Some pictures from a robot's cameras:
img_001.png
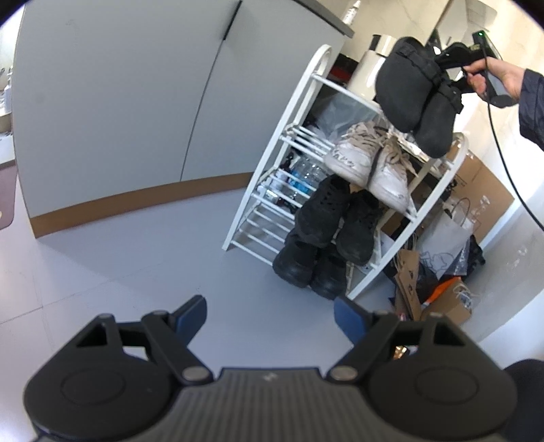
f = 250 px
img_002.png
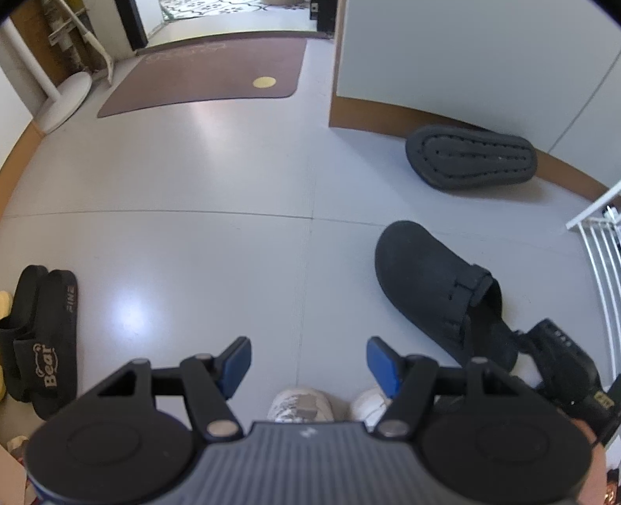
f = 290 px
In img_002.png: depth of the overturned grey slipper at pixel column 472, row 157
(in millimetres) About 454 millimeters
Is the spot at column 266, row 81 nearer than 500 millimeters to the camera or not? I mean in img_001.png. No
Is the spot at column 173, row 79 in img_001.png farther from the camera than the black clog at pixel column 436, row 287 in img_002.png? Yes
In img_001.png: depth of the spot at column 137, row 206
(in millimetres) About 714 millimeters
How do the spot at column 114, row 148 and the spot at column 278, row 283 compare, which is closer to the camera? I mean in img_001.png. The spot at column 114, row 148
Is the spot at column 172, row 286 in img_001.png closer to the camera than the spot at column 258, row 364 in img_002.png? No
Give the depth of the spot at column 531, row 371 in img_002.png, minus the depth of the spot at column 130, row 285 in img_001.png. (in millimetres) -186 millimeters
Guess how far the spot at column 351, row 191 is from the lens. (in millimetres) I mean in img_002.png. About 492 millimeters
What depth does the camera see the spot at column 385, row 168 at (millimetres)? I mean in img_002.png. About 518 millimeters
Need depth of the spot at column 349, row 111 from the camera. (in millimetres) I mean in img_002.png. About 510 millimeters
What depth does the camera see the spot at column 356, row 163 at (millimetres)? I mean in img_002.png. About 520 millimeters
